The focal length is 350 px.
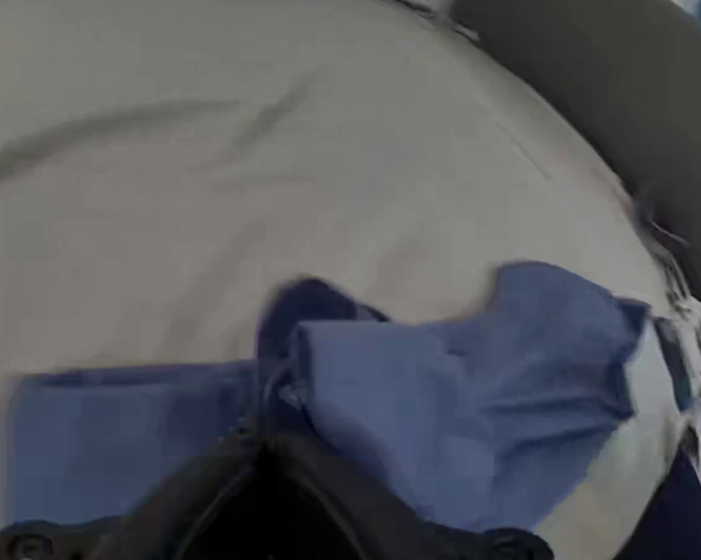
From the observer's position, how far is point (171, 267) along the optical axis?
0.16m

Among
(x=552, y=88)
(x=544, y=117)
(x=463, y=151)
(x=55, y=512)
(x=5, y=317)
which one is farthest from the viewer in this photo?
(x=552, y=88)

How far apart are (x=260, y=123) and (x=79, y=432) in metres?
0.25

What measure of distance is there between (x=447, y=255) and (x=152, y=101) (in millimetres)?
259

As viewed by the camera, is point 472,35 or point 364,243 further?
point 472,35

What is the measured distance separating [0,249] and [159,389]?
4.69 inches

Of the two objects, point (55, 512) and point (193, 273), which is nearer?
point (55, 512)

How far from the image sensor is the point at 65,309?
126 millimetres

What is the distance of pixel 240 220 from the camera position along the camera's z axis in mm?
192

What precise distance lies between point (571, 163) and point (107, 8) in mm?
808

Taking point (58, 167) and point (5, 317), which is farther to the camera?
point (58, 167)

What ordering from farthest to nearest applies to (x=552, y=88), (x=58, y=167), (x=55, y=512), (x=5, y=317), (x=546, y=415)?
1. (x=552, y=88)
2. (x=546, y=415)
3. (x=58, y=167)
4. (x=5, y=317)
5. (x=55, y=512)

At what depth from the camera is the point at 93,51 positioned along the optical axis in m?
0.24

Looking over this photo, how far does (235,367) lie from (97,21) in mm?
488

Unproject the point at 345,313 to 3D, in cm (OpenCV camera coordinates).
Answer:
(-0.2, 1.8, 18.2)

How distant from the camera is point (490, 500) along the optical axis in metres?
0.16

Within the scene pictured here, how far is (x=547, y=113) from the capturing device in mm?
708

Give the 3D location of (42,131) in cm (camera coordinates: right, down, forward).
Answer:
(-21.6, -10.8, 16.6)

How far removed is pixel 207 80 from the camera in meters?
0.27

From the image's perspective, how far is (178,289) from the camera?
156 mm

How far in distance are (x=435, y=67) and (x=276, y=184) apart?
48.8 centimetres

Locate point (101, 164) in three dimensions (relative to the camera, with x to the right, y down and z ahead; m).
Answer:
(-0.155, -0.074, 0.173)

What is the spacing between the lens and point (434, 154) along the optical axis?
1.079 ft
